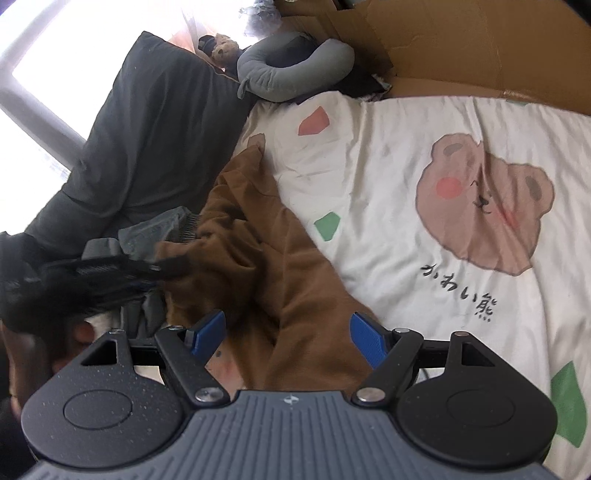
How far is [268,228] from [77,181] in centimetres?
58.0

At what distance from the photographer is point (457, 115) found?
35.0 centimetres

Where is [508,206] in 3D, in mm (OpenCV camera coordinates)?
(248, -53, 245)

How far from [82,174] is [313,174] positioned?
2.034 ft

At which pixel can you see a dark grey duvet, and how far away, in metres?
(148, 129), 0.578 metres

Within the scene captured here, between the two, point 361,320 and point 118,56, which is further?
point 118,56

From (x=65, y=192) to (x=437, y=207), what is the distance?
2.800 ft

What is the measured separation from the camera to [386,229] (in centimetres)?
34.3

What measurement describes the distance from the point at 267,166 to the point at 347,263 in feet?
1.041

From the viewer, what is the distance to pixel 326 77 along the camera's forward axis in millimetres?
522

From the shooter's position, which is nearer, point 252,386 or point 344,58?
point 252,386

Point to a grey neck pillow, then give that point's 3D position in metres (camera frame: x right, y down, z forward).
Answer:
(288, 70), at (-0.016, -0.413, 0.525)

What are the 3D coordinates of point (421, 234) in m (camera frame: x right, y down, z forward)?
(0.153, -0.021, 0.308)

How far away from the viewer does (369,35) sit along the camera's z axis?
0.486 m

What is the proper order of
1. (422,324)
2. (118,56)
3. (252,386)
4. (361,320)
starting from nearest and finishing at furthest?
(361,320) < (422,324) < (252,386) < (118,56)

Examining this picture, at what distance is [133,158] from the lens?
0.591 meters

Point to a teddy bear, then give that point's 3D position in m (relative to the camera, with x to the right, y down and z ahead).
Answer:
[224,50], at (-0.204, -0.573, 0.602)

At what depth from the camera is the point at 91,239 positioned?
584mm

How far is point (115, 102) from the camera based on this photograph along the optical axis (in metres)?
0.545

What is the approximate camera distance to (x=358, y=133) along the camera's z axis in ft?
1.527
